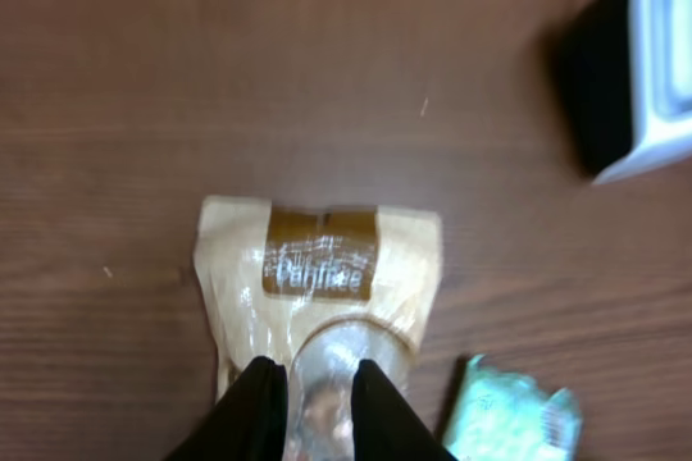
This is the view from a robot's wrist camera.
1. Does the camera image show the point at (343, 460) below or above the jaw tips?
below
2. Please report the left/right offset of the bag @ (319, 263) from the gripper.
right 0.004 metres
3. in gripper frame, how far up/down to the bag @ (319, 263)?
down 0.056 metres
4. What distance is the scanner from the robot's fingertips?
roughly 0.280 metres
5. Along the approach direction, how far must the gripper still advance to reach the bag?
roughly 0.148 metres
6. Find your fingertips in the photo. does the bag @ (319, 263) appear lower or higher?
higher
